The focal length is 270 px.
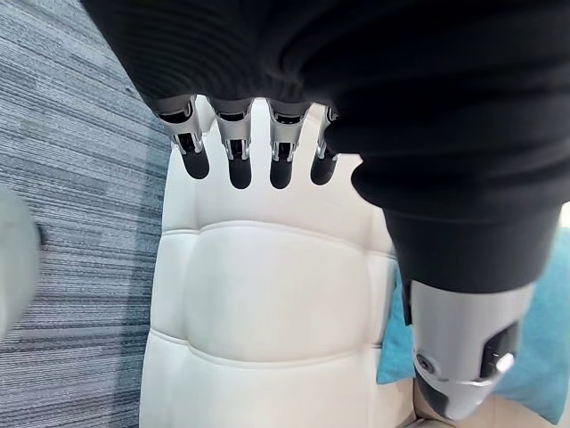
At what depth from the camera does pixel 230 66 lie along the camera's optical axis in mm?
68

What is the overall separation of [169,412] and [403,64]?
0.573 metres

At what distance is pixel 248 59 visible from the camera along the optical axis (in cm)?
6.4

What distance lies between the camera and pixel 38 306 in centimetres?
44.5

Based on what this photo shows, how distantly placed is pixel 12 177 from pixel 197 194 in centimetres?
28.9

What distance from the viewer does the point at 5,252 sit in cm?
40.5

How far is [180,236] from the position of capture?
19.49 inches

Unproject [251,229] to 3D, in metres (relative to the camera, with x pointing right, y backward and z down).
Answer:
(-0.059, -0.389, 0.010)

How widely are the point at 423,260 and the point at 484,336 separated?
0.072 ft

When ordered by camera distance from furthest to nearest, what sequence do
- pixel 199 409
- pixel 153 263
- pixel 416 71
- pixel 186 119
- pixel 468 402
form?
pixel 153 263 > pixel 199 409 > pixel 186 119 > pixel 468 402 > pixel 416 71

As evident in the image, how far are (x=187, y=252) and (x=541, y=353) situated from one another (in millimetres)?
685

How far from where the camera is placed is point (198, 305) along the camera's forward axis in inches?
16.70

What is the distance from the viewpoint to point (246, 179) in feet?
0.627

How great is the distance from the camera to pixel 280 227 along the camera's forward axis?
37.6 cm

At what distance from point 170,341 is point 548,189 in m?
0.535

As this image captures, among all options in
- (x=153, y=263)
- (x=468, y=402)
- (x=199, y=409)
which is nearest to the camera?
(x=468, y=402)

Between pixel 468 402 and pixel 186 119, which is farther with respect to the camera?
pixel 186 119

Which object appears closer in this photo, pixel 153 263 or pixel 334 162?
pixel 334 162

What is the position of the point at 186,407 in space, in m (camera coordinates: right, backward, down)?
(-0.161, -0.411, 0.281)

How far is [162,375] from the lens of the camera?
47.1cm

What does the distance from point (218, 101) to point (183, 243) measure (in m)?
0.433

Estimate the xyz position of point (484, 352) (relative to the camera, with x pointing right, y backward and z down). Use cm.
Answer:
(4.4, -6.2, 3.0)

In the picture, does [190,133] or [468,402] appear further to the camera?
[190,133]
